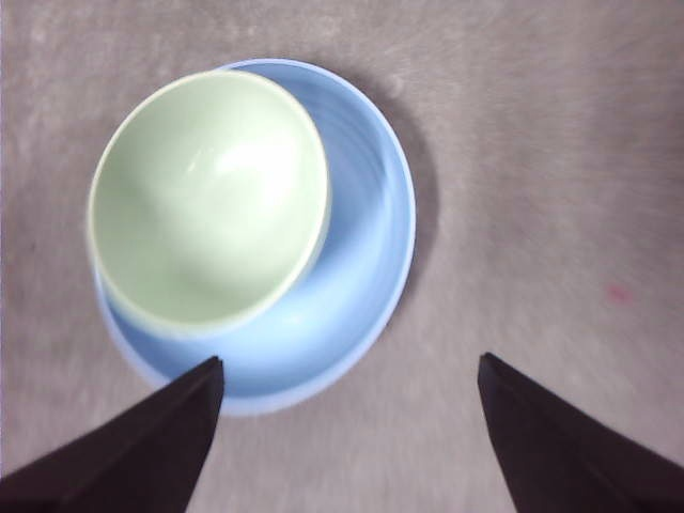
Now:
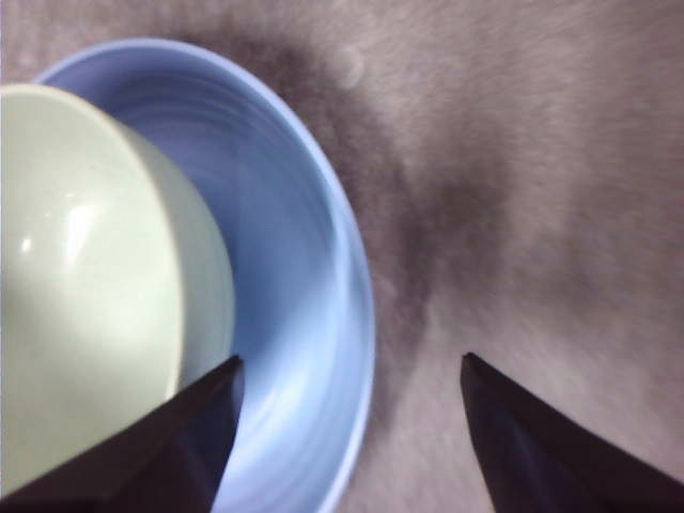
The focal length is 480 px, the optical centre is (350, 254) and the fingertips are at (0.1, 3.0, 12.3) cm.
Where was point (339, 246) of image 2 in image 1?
[388, 182]
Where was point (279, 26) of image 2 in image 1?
[350, 61]
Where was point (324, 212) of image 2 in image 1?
[378, 162]
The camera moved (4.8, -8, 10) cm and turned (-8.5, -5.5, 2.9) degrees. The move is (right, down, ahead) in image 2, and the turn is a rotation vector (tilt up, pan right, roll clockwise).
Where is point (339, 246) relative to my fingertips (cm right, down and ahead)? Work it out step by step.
In image 1: (388, 182)
Lens distortion: small
With the camera's turn undone = (388, 182) rotated by (8.5, 5.5, -2.9) degrees = (431, 102)
Shift in y = 102 - 246 = -144 px
Pixels from centre = 102 - 254 = -152 px
Depth = (focal length × move down - pixels from centre × move ahead) / shift = (480 × (-8) - (-152) × 10) / (-144) = (-3840 - (-1520)) / (-144) = -2320 / (-144) = 16.1 cm
Right of the camera = (x - centre x) × depth / focal length = (339 - 350) × 16.1 / 480 = -0.4 cm
Down from the camera = (y - centre y) × depth / focal length = (246 - 254) × 16.1 / 480 = -0.3 cm
From the fingertips = (right, down, depth) - fingertips = (-0.4, -0.3, 16.1) - (0.1, 3.0, 12.3) = (-0.5, -3.3, 3.8) cm
Would the fingertips close on that exact spot? no
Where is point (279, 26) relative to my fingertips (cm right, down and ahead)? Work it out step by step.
In image 1: (350, 61)
Lens distortion: small
With the camera's turn undone = (350, 61) rotated by (8.5, 5.5, -2.9) degrees = (386, -30)
Shift in x = 386 - 279 = 107 px
Pixels from centre = 386 - 350 = 36 px
Depth = (focal length × move right - pixels from centre × move ahead) / shift = (480 × 4.8 - 36 × 10) / 107 = (2304 - 360) / 107 = 1944 / 107 = 18.2 cm
Right of the camera = (x - centre x) × depth / focal length = (279 - 350) × 18.2 / 480 = -2.7 cm
Down from the camera = (y - centre y) × depth / focal length = (26 - 254) × 18.2 / 480 = -8.6 cm
From the fingertips = (right, down, depth) - fingertips = (-2.7, -8.6, 18.2) - (0.1, 3.0, 12.3) = (-2.8, -11.6, 5.9) cm
Would the fingertips close on that exact spot? no
